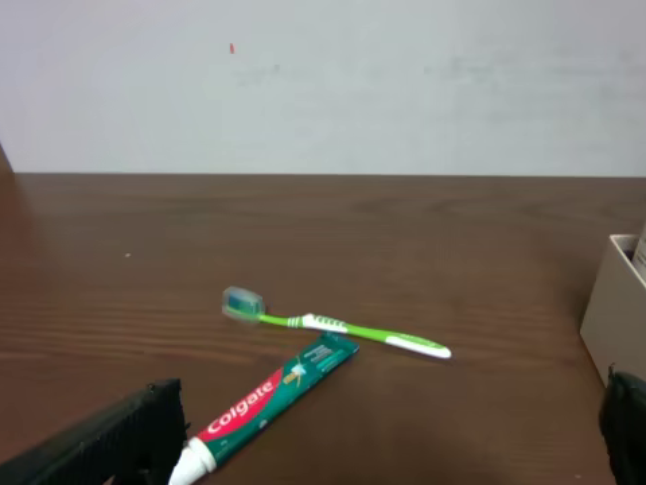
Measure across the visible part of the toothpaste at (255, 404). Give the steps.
Actual size ≈ 2.1 cm
Edge pixels: (247, 394), (268, 420)
Size in the image = sqrt((268 - 247)^2 + (420 - 394)^2) = 33 px
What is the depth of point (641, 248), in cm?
27.1
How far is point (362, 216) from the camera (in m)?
0.519
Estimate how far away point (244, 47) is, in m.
0.537
